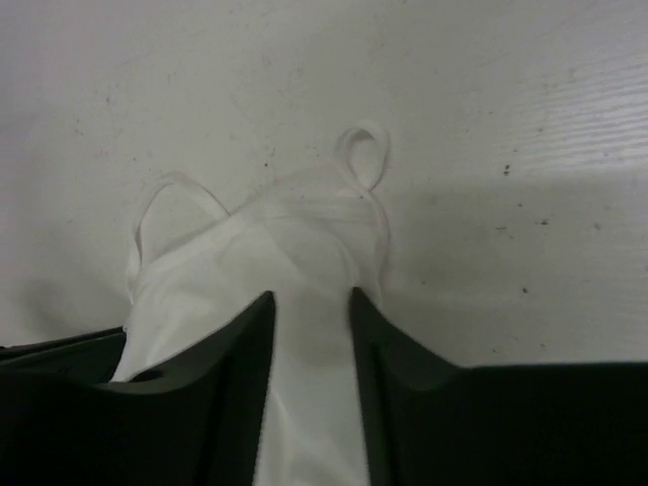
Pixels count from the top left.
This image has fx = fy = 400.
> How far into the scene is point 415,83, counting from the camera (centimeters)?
approximately 14.2 cm
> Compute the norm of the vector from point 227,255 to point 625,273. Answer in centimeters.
approximately 16.4 cm
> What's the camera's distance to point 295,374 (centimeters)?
approximately 18.9 cm
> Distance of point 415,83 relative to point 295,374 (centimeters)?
approximately 13.6 cm
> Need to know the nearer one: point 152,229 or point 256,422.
point 256,422
